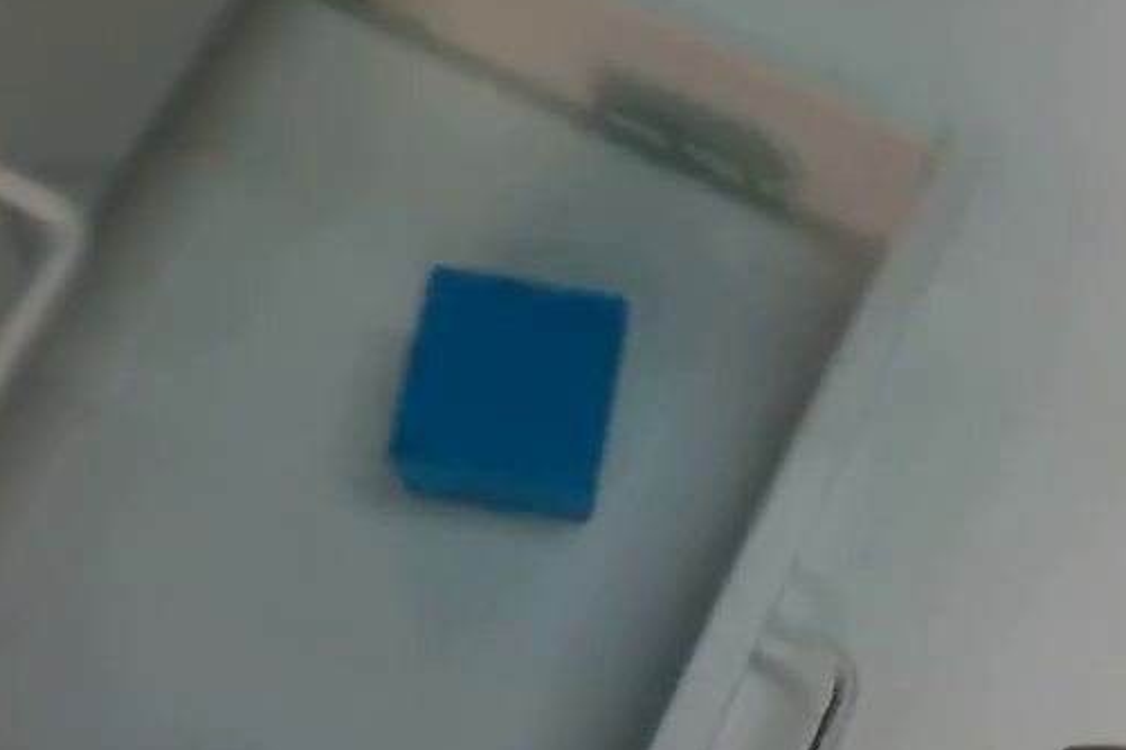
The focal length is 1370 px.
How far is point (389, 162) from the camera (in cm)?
41.2
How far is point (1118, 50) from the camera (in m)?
0.39
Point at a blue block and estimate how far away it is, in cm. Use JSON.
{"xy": [513, 391], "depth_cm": 32.4}
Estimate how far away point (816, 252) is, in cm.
38.9
